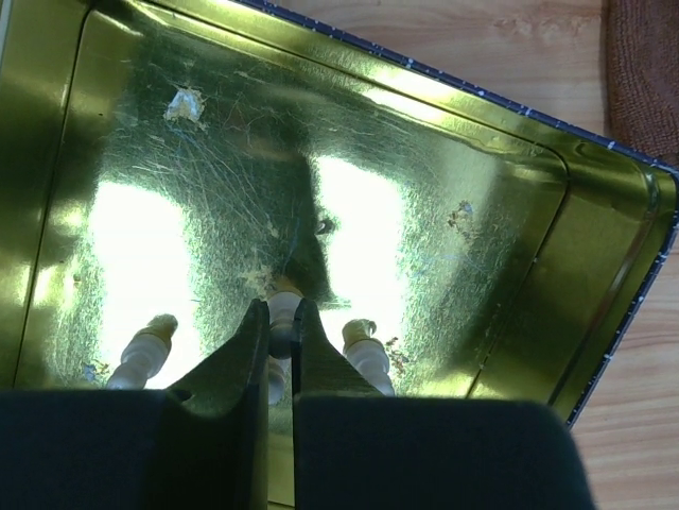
which is nearer, pixel [187, 77] or pixel [558, 172]
Answer: pixel [187, 77]
How much distance separates the camera from pixel [648, 50]?
Answer: 0.154 m
I want to know how far pixel [674, 40] is from the camera.
Answer: 0.155 m
the depth at pixel [117, 163]?
Answer: 0.145 m
Please verify whether the lens is less than 0.3 m from pixel [190, 72].
Answer: yes
